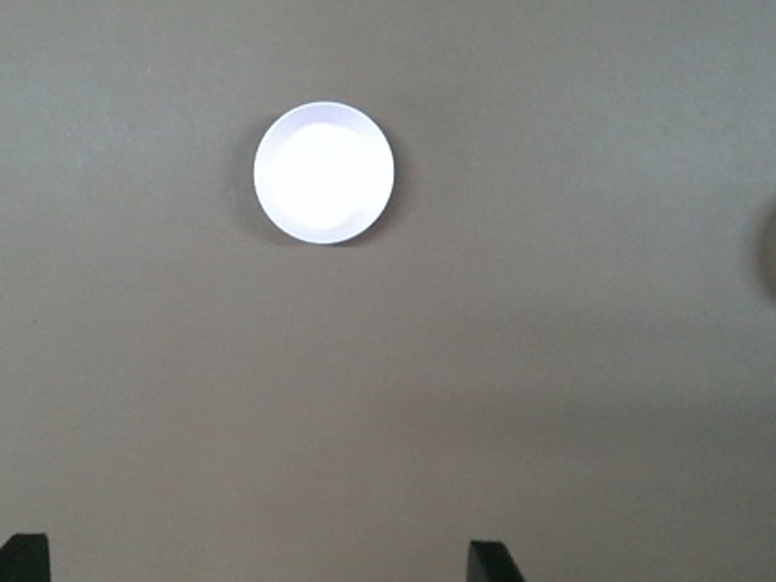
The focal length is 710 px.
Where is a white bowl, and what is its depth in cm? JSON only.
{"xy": [324, 169], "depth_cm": 64.9}
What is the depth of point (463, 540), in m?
0.700
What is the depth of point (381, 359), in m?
0.676
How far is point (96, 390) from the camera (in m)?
0.689
